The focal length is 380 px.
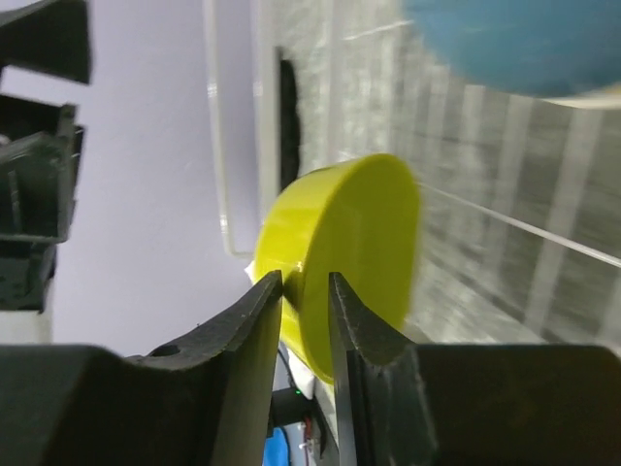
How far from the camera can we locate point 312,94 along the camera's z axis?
1.669 feet

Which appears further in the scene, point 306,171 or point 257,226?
point 257,226

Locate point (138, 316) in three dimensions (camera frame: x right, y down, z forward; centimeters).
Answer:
(-40.6, 19.2, 85.8)

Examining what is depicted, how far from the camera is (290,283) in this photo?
149 millimetres

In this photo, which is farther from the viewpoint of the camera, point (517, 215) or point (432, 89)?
point (432, 89)

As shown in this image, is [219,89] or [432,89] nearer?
[432,89]

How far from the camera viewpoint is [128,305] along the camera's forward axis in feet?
2.768

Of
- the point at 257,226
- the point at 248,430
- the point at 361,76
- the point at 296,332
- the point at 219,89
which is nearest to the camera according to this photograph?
the point at 248,430

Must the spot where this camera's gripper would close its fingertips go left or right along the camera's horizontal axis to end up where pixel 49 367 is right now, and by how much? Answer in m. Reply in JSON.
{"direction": "left", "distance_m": 0.018}

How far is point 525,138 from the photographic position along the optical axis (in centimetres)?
19.2

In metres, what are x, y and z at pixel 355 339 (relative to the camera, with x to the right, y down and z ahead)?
(0.008, 0.023, 0.082)

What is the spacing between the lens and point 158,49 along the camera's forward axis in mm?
699

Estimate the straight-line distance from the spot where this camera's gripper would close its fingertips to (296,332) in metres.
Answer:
0.022

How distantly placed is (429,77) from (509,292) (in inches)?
6.03

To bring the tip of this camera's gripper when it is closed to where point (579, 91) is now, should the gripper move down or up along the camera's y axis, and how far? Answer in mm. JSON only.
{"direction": "up", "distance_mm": 54}

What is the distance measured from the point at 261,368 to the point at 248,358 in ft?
0.064

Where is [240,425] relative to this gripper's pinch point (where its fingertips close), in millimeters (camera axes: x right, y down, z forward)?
(-11, 22, -70)

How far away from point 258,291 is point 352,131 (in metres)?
0.308

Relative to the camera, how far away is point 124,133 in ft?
2.388

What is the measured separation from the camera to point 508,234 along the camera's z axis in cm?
20.9

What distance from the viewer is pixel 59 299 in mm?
796

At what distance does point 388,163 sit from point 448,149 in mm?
86

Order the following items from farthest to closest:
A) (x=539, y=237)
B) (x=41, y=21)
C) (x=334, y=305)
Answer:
(x=41, y=21) > (x=539, y=237) > (x=334, y=305)

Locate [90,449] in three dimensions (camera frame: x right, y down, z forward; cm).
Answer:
(-2.1, 2.0, 3.5)

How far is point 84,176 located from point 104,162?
0.149 feet

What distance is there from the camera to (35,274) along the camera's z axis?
0.339 metres

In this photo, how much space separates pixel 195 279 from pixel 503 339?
75.7 cm
